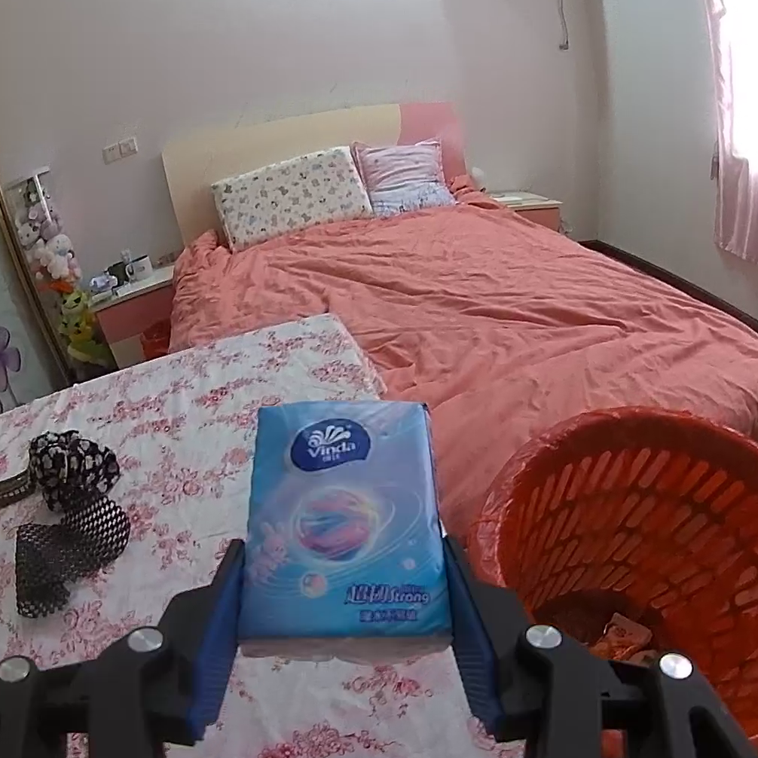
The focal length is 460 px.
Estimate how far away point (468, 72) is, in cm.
186.1
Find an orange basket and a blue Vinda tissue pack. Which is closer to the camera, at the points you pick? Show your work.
Orange basket: pixel (686, 527), depth ≈ 33.0 cm
Blue Vinda tissue pack: pixel (346, 558), depth ≈ 10.4 cm
Depths: 10.4 < 33.0
Closer: blue Vinda tissue pack
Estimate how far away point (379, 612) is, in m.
0.10
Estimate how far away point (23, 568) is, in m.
0.24
